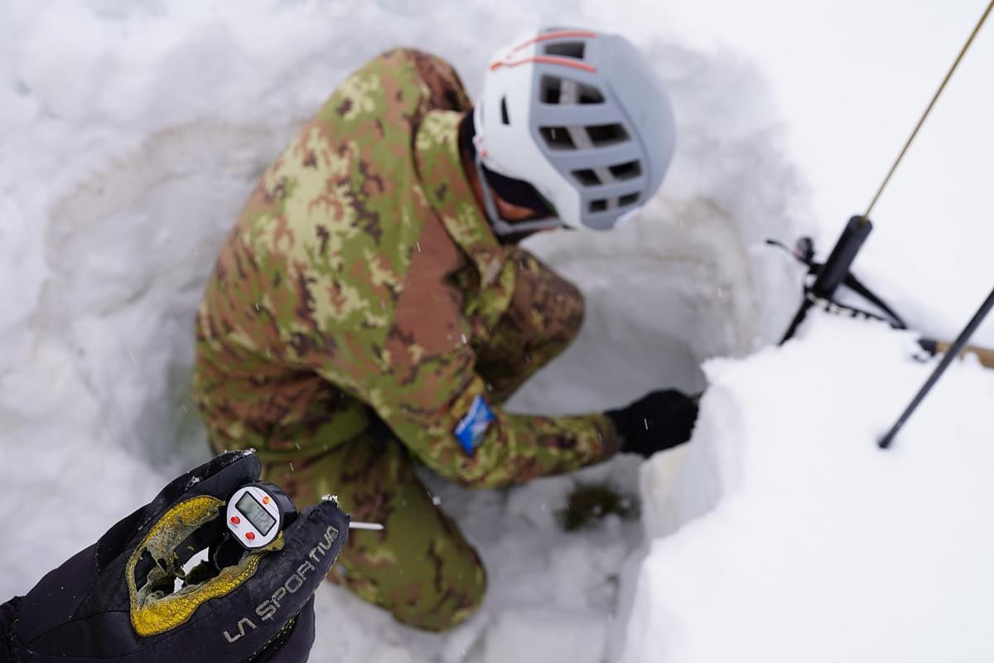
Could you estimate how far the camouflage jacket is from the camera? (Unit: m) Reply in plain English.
The scene depth at the camouflage jacket is 1.31 metres.
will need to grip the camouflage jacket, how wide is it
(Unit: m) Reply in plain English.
From the image, the width of the camouflage jacket is estimated at 0.55 metres.
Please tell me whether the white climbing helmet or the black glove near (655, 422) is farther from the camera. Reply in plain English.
When the white climbing helmet and the black glove near (655, 422) are compared by camera distance, the farther is the black glove.
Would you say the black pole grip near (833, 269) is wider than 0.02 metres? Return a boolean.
true
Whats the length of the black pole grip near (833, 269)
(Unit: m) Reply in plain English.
At full length, the black pole grip near (833, 269) measures close to 0.21 metres.
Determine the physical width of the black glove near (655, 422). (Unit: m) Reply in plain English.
Side to side, the width of the black glove near (655, 422) is about 0.10 metres.
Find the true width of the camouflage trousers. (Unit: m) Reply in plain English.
From the image, the width of the camouflage trousers is estimated at 0.37 metres.
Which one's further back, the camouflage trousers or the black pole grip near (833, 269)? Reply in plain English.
Between the camouflage trousers and the black pole grip near (833, 269), the one lying at greater depth is the camouflage trousers.
